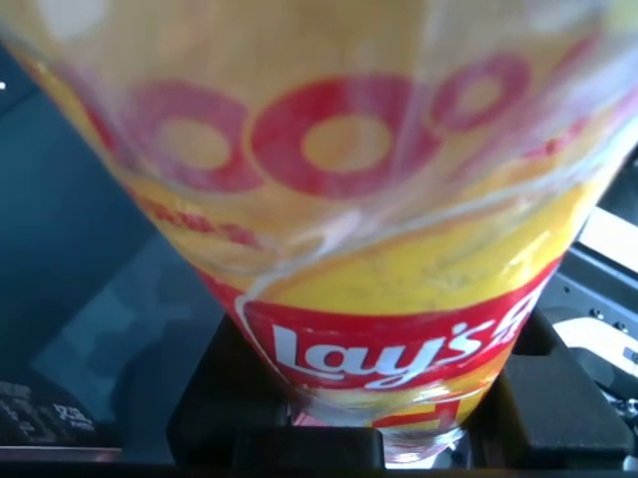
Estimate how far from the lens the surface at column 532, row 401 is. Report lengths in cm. I'd say 6.9 cm.
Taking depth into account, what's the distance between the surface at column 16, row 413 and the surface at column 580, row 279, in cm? They're about 42.9 cm apart.
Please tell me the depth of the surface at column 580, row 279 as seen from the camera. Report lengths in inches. About 15.7 in.
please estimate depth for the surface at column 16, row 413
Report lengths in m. It's 0.163 m away.
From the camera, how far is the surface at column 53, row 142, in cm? I'd say 30.7 cm.
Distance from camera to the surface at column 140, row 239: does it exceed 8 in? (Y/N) Y.
